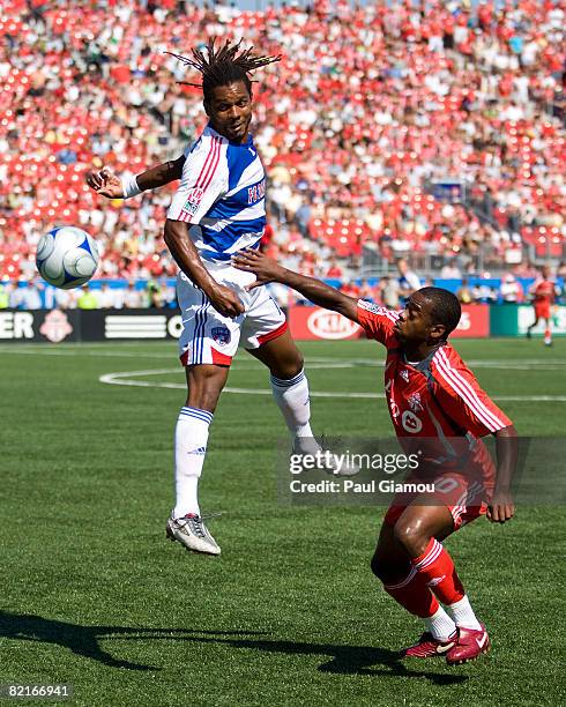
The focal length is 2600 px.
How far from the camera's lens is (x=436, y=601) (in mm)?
11594

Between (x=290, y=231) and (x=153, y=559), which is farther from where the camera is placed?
(x=290, y=231)

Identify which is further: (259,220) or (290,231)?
(290,231)

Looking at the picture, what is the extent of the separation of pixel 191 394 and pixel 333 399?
24.0m

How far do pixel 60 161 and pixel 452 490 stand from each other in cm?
6326

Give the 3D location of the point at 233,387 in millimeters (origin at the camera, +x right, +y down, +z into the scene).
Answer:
(-800, 555, 42406)

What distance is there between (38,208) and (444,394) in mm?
60585

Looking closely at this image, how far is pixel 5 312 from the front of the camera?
6769 cm

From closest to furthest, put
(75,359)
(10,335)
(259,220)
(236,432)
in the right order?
(259,220) < (236,432) < (75,359) < (10,335)

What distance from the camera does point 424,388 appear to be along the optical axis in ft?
36.1

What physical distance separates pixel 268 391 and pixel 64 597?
27057 millimetres

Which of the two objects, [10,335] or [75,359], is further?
[10,335]

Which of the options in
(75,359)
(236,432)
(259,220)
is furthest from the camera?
(75,359)

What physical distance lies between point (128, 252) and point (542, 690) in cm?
6214

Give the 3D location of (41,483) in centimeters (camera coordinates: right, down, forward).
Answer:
(-206, 111, 2220)

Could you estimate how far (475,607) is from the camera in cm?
1337

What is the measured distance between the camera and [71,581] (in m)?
14.6

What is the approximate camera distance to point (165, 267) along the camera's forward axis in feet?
239

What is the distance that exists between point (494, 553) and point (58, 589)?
3292mm

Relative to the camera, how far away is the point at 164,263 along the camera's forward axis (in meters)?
72.7

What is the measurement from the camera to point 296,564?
1562 centimetres

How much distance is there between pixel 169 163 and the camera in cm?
1441

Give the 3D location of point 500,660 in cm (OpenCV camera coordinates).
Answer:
(95, 133, 1131)
